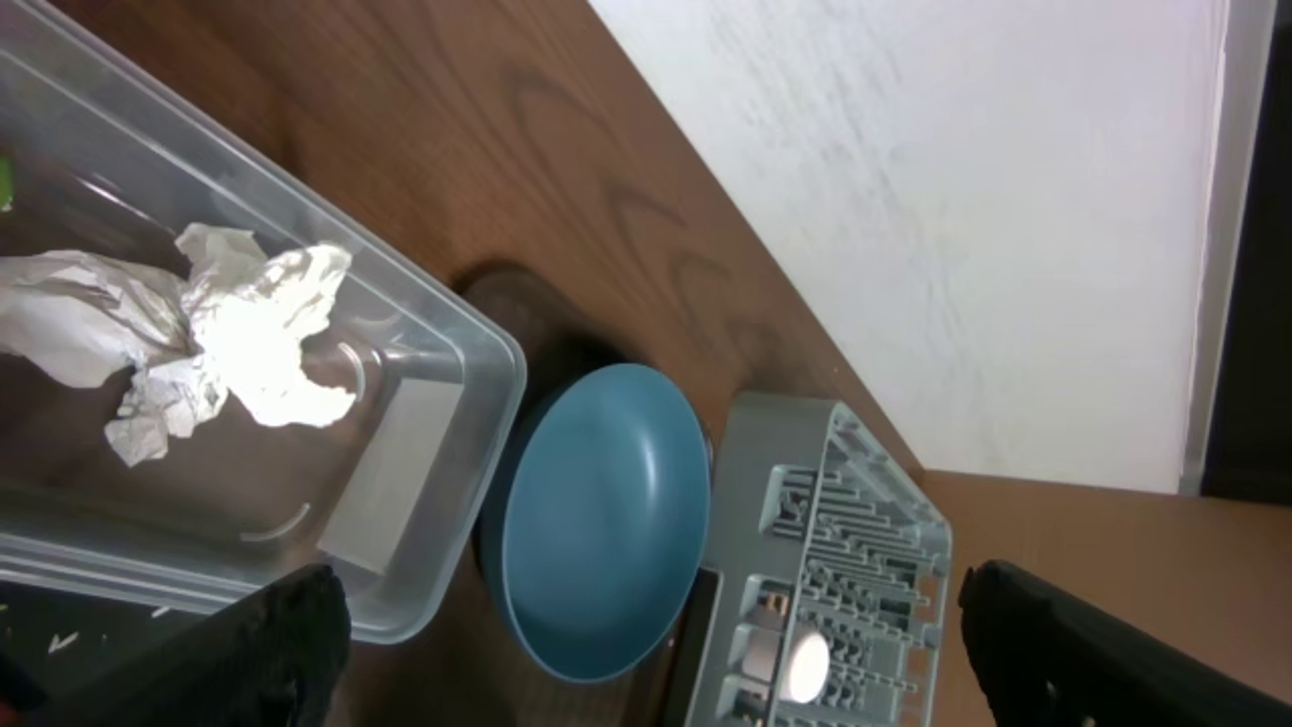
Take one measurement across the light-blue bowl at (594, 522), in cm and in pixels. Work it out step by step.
Real size ≈ 19.8 cm
Opposite edges: (547, 669), (648, 368)
Apparent size = √((648 - 547)² + (669 - 368)²) = 317 px
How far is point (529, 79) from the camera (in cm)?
42.6
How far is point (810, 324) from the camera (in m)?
0.77
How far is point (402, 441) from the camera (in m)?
0.32
